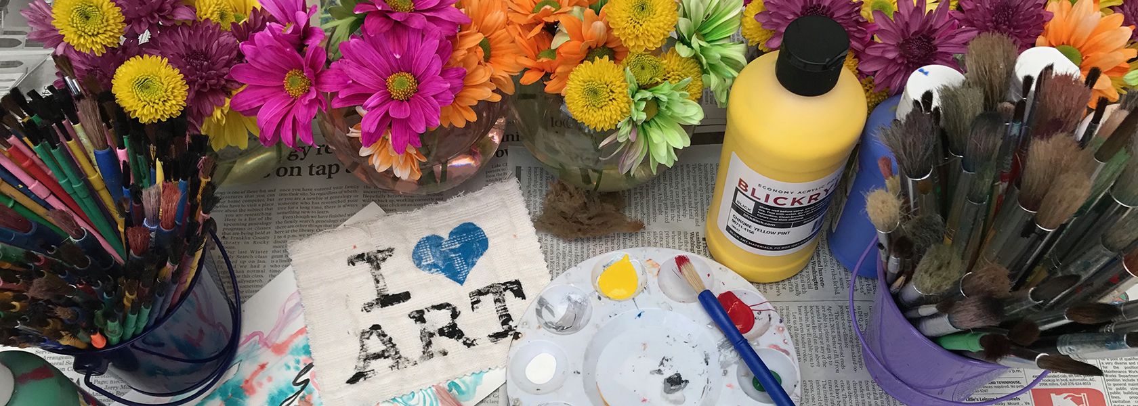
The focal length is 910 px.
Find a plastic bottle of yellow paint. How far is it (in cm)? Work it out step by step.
Position in the image: (784, 153)
Endpoints: (746, 277), (825, 18)
Size in pixels = √((825 − 746)² + (277 − 18)²) = 271 px
Physical size ≈ 17.2 cm
Depth = focal length × physical size ÷ size in pixels = 910 × 17.2 ÷ 271 = 57.8 cm
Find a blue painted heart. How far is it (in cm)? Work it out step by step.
Position in the image: (452, 252)
Endpoints: (416, 263), (490, 241)
Size in pixels = √((490 − 416)² + (263 − 241)²) = 77 px
Physical size ≈ 6.2 cm
Depth = focal length × physical size ÷ size in pixels = 910 × 6.2 ÷ 77 = 73.3 cm
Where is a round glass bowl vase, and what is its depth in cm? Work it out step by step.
Position in the image: (437, 149)
Endpoints: (332, 151), (501, 142)
Size in pixels = √((501 − 332)² + (151 − 142)²) = 169 px
Physical size ≈ 13.0 cm
Depth = focal length × physical size ÷ size in pixels = 910 × 13.0 ÷ 169 = 70.0 cm
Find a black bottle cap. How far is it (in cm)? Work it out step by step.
Position in the image: (811, 56)
Endpoints: (794, 93), (828, 18)
Size in pixels = √((828 − 794)² + (93 − 18)²) = 82 px
Physical size ≈ 4.7 cm
Depth = focal length × physical size ÷ size in pixels = 910 × 4.7 ÷ 82 = 52.2 cm
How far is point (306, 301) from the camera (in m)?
0.699
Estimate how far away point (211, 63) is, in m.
0.589
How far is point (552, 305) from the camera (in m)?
0.673
